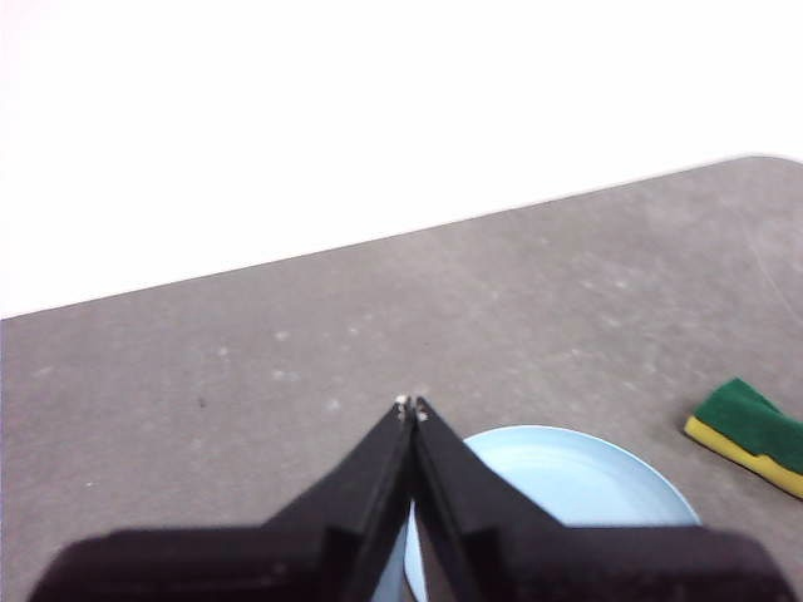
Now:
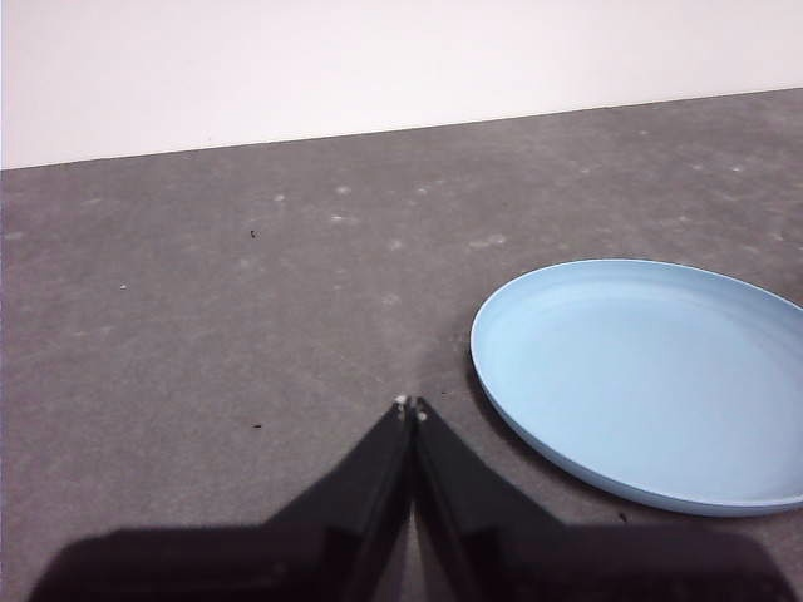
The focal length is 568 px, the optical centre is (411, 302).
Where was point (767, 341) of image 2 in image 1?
[635, 502]
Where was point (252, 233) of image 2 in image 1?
[202, 402]
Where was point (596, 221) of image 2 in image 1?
[504, 359]
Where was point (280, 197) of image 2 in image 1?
[223, 351]
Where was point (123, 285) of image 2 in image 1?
[89, 482]
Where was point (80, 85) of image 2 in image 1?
[19, 249]
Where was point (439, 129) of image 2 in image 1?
[365, 246]
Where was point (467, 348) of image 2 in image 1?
hidden
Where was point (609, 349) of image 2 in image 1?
hidden
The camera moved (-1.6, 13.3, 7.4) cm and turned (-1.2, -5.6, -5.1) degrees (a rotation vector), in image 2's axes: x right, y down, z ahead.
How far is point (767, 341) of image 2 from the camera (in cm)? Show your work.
Match in image 1: (635, 502)
Lens distortion: small
Corrected for the turn = (635, 502) rotated by (1.2, 5.6, 5.1) degrees = (681, 519)
Shift in y = 519 - 341 = 178 px
Pixels from centre = 519 - 302 = 217 px
Depth = (focal length * move down - pixels from centre * move ahead) / shift = (568 * 13.3 - 217 * 7.4) / 178 = (7554.4 - 1605.8) / 178 = 5948.6 / 178 = 33.4 cm
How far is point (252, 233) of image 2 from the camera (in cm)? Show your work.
Match in image 1: (202, 402)
Lens distortion: small
Corrected for the turn = (202, 402) rotated by (1.2, 5.6, 5.1) degrees = (256, 371)
Shift in y = 371 - 233 = 138 px
Pixels from centre = 371 - 302 = 69 px
Depth = (focal length * move down - pixels from centre * move ahead) / shift = (568 * 13.3 - 69 * 7.4) / 138 = (7554.4 - 510.6) / 138 = 7043.8 / 138 = 51.0 cm
